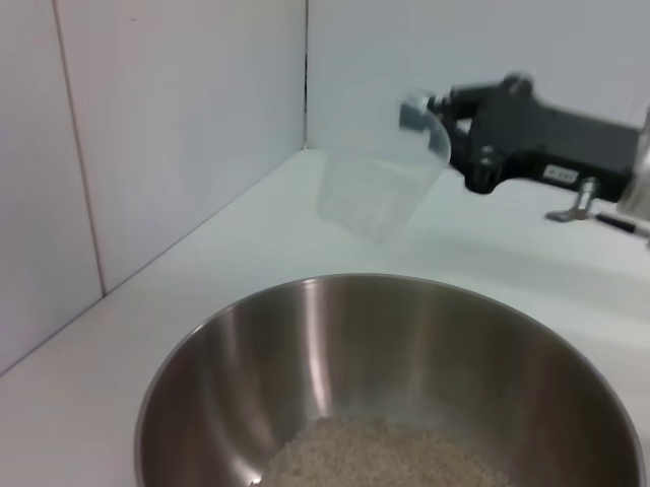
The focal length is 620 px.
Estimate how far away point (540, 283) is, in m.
0.546
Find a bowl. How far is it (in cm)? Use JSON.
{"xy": [396, 349], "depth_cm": 39.6}
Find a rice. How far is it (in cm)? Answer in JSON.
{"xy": [339, 451], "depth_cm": 37.2}
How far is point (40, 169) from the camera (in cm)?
42.2
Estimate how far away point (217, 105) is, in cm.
61.1
